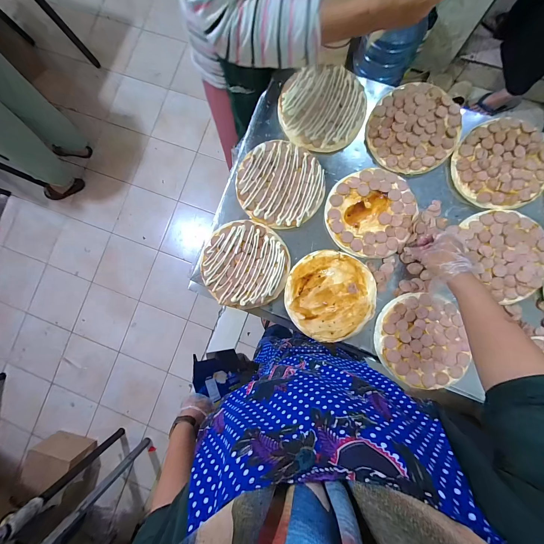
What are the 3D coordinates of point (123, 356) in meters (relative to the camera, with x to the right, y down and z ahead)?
(-0.863, 0.493, 1.475)

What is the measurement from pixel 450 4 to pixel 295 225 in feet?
4.687

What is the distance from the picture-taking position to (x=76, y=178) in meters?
1.576

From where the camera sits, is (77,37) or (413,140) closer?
(413,140)

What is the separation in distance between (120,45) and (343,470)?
7.875 ft

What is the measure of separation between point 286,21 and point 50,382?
6.785 ft

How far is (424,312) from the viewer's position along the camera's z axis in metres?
0.552

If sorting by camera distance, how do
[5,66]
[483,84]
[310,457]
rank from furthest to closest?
[483,84]
[5,66]
[310,457]

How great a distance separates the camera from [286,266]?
574 millimetres

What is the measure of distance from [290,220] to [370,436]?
0.453m

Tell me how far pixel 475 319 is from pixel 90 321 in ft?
5.928

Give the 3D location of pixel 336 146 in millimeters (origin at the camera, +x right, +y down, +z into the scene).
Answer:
(148, -291, 586)

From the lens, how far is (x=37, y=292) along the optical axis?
159.6 centimetres

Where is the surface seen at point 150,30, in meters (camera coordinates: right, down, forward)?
(-0.787, -1.564, 1.640)

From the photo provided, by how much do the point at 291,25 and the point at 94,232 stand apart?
161.4cm

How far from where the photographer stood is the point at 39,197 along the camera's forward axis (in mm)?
1630

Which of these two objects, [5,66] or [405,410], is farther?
[5,66]

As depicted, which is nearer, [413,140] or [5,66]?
[413,140]

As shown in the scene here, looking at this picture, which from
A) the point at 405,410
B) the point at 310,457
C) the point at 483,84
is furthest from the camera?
the point at 483,84

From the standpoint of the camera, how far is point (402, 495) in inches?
6.04

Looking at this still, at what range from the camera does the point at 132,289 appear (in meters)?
1.492

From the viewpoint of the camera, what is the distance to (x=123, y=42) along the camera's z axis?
164.0 centimetres

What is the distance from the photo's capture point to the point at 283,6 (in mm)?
367
